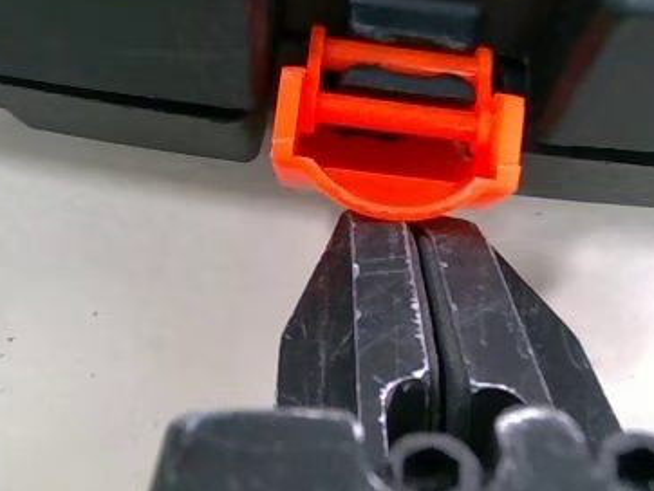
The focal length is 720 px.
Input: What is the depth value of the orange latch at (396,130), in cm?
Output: 7.8 cm.
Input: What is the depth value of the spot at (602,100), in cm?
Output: 7.2 cm.
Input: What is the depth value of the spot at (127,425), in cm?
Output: 10.9 cm.
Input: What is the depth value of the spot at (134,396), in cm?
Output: 11.0 cm.
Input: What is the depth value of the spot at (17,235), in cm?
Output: 11.8 cm.
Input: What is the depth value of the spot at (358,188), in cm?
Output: 8.1 cm.
